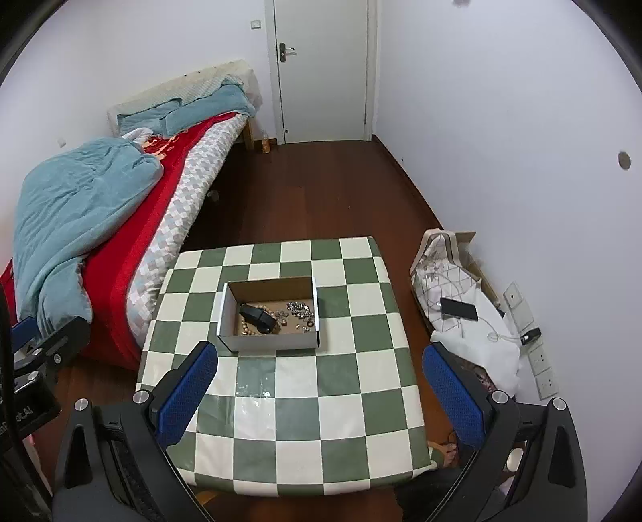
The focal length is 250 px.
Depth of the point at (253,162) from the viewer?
Around 192.4 centimeters
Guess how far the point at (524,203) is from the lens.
Around 59.2 centimeters
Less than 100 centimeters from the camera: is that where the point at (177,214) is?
Yes
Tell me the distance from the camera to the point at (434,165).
Around 118.3 centimeters
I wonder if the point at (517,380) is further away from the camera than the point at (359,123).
No
